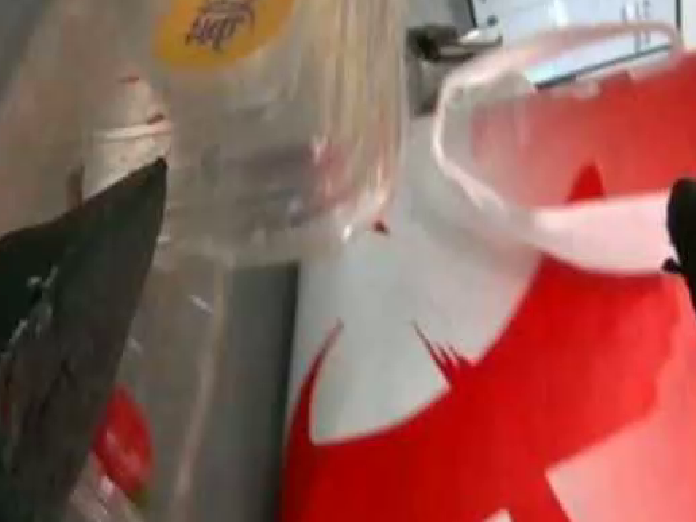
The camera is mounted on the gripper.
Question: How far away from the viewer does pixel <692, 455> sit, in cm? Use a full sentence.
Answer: From where the picture was taken, pixel <692, 455> is about 26.0 centimeters away.

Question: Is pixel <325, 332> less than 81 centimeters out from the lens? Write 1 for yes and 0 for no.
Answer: 1

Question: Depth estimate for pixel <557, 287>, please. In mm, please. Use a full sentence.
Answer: The estimated depth of pixel <557, 287> from the camera is 292 millimeters.

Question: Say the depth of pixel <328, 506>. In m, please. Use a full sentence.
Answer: Pixel <328, 506> sits 0.313 meters from the camera.

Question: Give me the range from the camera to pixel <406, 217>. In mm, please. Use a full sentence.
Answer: Pixel <406, 217> lies at roughly 372 millimeters from the camera.

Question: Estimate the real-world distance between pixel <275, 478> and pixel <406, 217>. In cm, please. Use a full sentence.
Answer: Taking depth into account, pixel <275, 478> and pixel <406, 217> are 12.8 centimeters apart.

